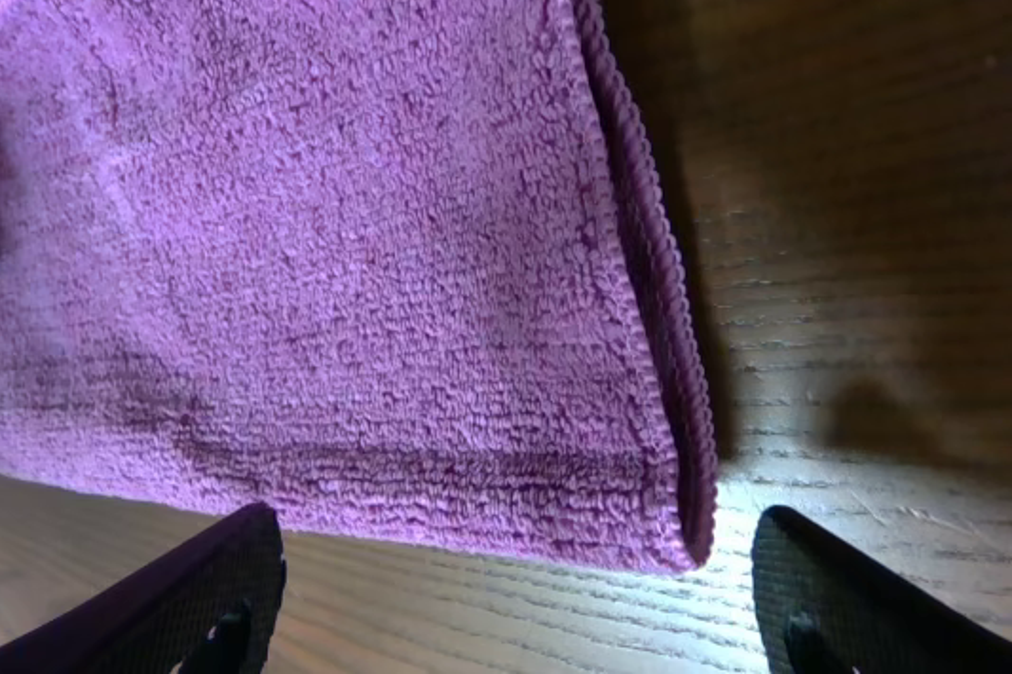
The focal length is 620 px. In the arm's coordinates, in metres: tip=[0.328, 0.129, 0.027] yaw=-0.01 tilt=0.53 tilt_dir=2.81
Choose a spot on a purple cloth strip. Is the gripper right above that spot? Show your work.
Purple cloth strip: pixel (323, 312)
Where the gripper would land: (554, 507)
Error right in the image ≈ -0.071 m
Error up in the image ≈ 0.023 m
Image right, in the arm's axes = (cos(yaw), sin(yaw)) = (cos(-0.01), sin(-0.01)) = (1.000, -0.010)
Image up, in the arm's axes = (-sin(yaw), cos(yaw)) = (0.010, 1.000)
Move = error right × image right + error up × image up = -0.071 × (1.000, -0.010) + 0.023 × (0.010, 1.000) = (-0.071, 0.024) m
Target = tip + move = (0.328, 0.129) + (-0.071, 0.024) = (0.257, 0.153) m
Length of the move = √((-0.071)² + 0.024²) = 0.075 m
Lined up (within 0.02 m)? 0.075 ≥ 0.02, so no
